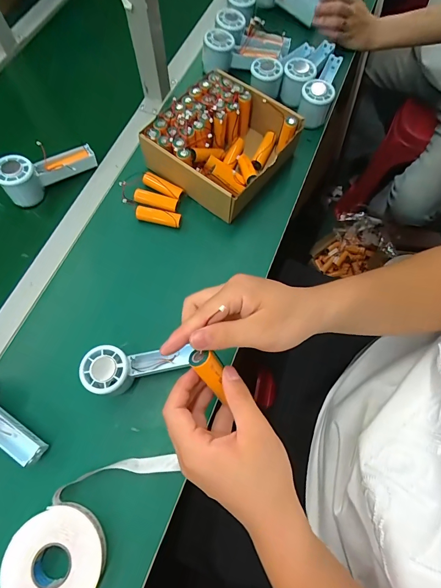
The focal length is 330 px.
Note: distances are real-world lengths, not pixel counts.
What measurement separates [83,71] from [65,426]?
2.407 feet

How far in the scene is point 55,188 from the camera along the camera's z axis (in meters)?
0.603

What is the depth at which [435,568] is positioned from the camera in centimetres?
24.2

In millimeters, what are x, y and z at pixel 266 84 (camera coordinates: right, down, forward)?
(82, -373, 593)

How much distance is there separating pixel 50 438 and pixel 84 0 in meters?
0.769

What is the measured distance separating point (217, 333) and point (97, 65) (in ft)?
2.418

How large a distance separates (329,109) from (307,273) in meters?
0.300

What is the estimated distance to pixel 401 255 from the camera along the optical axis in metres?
1.054

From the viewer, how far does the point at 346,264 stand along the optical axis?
3.854 ft

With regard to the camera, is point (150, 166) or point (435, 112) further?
point (435, 112)

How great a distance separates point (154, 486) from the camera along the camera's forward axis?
1.314 ft

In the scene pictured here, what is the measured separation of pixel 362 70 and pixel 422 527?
4.094 ft

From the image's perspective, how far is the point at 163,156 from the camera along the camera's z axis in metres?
0.505

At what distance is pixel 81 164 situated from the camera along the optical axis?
0.553 metres

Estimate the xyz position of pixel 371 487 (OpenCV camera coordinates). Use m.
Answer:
(0.145, 0.185, 0.318)

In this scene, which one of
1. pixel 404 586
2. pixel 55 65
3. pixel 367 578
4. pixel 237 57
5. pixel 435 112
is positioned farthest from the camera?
pixel 435 112

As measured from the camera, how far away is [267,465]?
10.84 inches

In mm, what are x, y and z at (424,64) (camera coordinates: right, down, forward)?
(551, -621, 900)

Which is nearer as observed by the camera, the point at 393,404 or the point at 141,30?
the point at 393,404

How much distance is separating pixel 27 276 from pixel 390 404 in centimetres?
54.2

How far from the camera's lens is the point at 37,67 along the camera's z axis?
710mm

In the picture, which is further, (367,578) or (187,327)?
(367,578)

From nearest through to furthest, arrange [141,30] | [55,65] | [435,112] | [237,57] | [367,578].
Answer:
1. [367,578]
2. [141,30]
3. [237,57]
4. [55,65]
5. [435,112]
